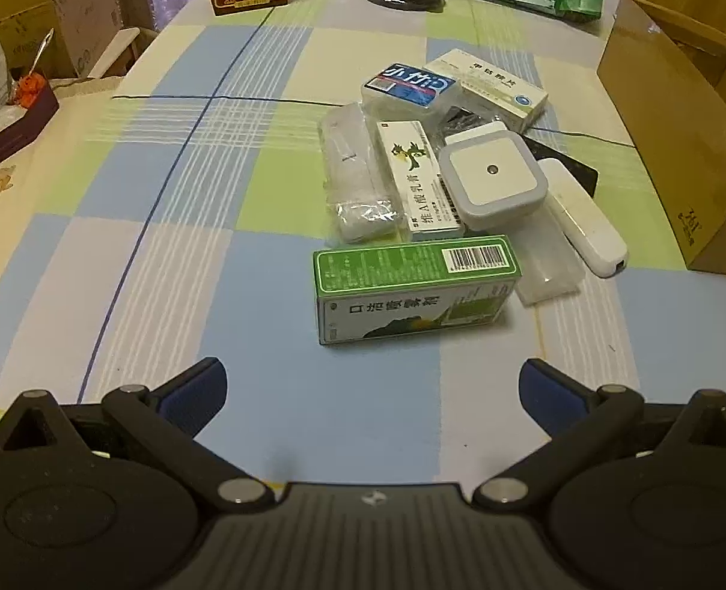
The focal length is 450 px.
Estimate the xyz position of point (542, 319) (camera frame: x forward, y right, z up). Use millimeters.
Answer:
(288, 122, -18)

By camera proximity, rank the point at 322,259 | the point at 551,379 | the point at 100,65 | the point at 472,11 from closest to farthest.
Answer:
the point at 551,379 → the point at 322,259 → the point at 472,11 → the point at 100,65

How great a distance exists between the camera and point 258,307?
28.1 centimetres

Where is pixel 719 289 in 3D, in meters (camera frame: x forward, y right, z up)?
(0.309, 0.318, -0.004)

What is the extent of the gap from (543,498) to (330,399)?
0.652 feet

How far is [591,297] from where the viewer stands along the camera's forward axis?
0.982 ft

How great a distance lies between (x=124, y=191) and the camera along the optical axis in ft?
1.076

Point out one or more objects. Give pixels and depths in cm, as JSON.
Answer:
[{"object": "green carton", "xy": [414, 291], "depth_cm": 23.3}]

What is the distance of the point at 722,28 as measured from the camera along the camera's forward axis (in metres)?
0.600

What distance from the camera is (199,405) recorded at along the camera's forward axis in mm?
118

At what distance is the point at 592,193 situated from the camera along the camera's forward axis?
0.347 meters

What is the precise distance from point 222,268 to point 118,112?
249 millimetres

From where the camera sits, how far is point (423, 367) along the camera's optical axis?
10.47 inches

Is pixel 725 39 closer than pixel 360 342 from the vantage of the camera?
No

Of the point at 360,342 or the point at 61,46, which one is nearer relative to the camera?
the point at 360,342

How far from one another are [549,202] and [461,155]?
3.69 inches

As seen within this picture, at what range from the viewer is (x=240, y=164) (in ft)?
1.154

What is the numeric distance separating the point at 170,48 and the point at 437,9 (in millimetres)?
378
